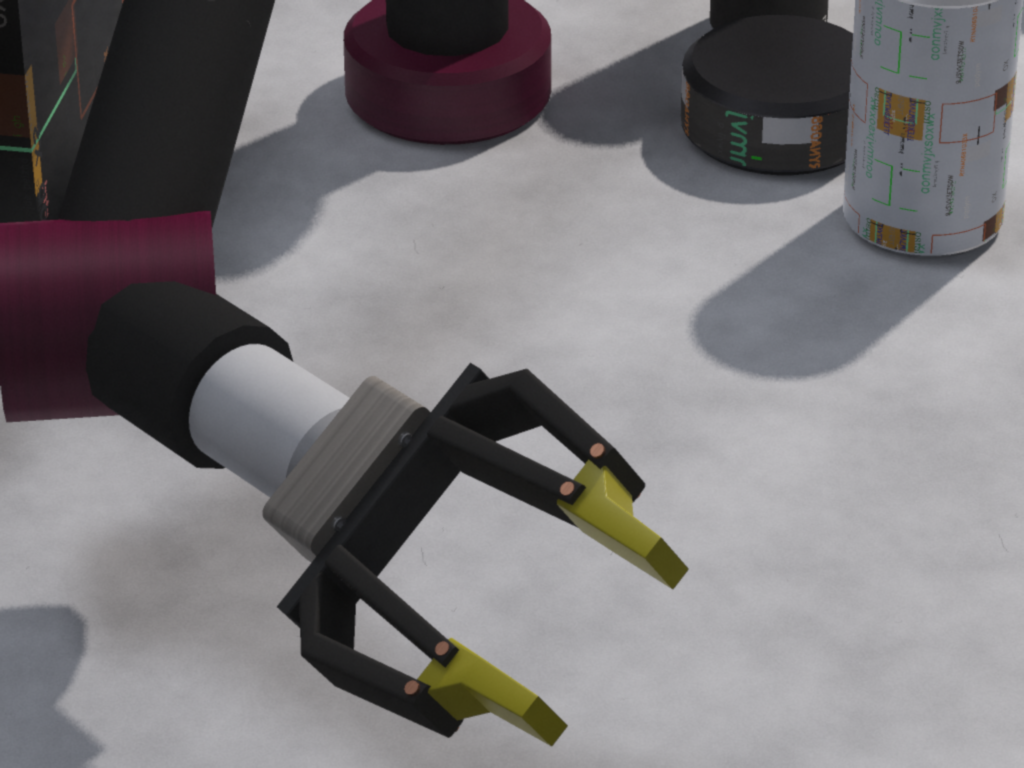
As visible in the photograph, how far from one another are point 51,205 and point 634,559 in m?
0.44

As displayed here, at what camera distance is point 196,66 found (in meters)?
1.24

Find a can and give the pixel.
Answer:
[769, 94]

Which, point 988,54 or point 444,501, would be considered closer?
point 444,501

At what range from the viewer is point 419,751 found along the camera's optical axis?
1.18 meters

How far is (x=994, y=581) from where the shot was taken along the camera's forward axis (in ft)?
4.13

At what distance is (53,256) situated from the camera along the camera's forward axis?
3.909ft

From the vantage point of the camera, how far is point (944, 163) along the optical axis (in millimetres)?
1407

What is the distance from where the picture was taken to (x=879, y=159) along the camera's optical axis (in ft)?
4.64

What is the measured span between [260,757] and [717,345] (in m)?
0.30

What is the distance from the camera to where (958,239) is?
1.43m

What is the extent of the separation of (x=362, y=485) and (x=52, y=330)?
13.8cm

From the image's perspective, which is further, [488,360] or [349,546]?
[488,360]

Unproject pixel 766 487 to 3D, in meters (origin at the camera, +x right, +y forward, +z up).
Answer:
(0.094, 1.307, -0.038)

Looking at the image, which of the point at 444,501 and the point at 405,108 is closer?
the point at 444,501

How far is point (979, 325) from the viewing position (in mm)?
1396

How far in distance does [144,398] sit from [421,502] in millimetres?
107

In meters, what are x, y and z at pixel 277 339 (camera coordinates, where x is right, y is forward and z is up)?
(-0.078, 1.178, 0.015)
